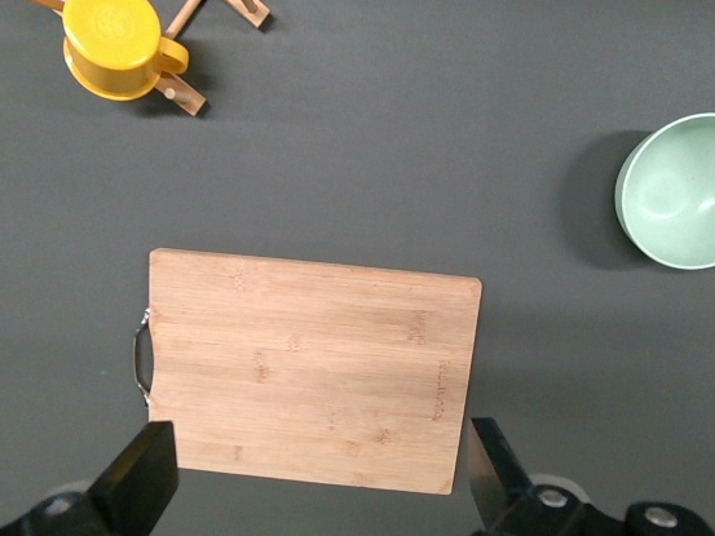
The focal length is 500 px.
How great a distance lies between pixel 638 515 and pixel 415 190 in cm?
41.0

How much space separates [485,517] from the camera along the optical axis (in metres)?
0.132

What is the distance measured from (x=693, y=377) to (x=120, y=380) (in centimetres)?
60.5

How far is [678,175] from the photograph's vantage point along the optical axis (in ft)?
1.554

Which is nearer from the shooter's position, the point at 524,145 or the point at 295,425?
the point at 524,145

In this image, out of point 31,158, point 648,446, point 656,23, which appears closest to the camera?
point 656,23

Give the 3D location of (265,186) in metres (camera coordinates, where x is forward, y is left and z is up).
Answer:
(0.492, 0.090, 0.080)

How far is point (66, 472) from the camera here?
56.0cm

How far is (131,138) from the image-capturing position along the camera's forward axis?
1.591ft

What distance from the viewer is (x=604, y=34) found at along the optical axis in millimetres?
457

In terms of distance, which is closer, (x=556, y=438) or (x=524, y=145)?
(x=524, y=145)

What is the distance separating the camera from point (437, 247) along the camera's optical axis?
1.638ft

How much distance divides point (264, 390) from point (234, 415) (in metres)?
0.044

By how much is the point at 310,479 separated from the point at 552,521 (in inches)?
19.26

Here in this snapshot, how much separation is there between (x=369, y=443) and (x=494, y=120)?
352 millimetres

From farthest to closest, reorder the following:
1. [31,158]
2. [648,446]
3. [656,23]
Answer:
[648,446]
[31,158]
[656,23]

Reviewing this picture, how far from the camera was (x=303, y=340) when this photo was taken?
509mm

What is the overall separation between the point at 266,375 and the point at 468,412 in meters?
0.217

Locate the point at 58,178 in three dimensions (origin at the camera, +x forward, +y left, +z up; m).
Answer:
(0.494, 0.298, 0.089)

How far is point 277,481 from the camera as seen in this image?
21.80 inches

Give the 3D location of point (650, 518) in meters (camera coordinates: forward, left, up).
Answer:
(0.096, -0.057, -0.048)

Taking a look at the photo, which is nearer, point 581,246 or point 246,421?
point 581,246

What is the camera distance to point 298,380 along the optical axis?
519 mm
